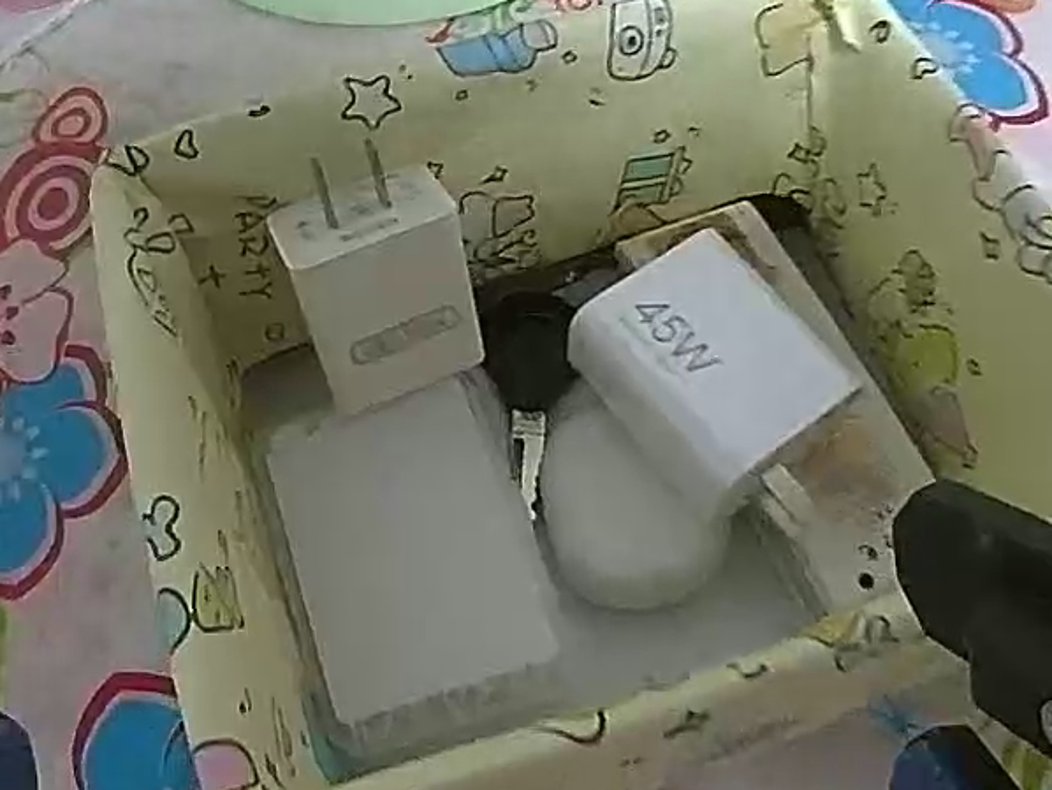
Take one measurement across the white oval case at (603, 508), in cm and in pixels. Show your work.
True size ≈ 5.1 cm
Edge pixels: (541, 457), (701, 589)
Size in the image = √((701 − 541)² + (589 − 457)²) = 207 px
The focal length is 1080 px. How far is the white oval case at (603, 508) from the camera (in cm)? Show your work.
Distance from the camera = focal length × true size / size in the image = 1080 × 5.1 / 207 = 26.6 cm
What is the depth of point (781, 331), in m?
0.243
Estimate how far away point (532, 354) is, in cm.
30.0
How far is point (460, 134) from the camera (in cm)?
24.8
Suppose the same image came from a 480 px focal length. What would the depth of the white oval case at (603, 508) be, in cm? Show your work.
Distance from the camera = focal length × true size / size in the image = 480 × 5.1 / 207 = 11.8 cm
